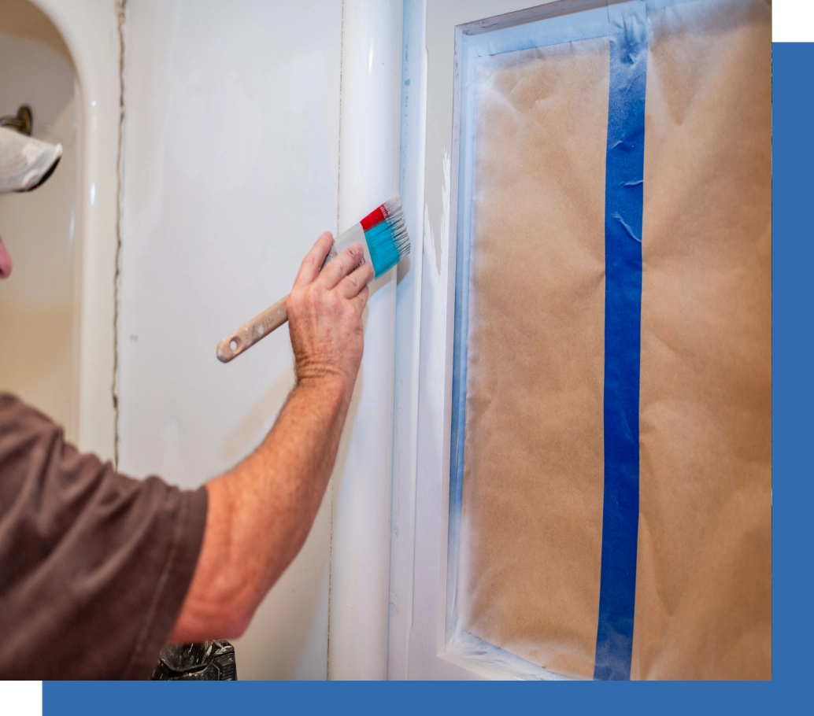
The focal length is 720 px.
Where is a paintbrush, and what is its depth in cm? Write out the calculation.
Pixel: (375, 248)
Opposite edges: (217, 357), (403, 217)
Size in the image = √((403 - 217)² + (357 - 217)²) = 233 px
Real size ≈ 26.0 cm
Distance = focal length · real size / size in the image = 720 · 26.0 / 233 = 80.3 cm
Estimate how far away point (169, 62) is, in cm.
105.3
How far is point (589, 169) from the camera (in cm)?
74.1
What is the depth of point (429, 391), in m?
0.841
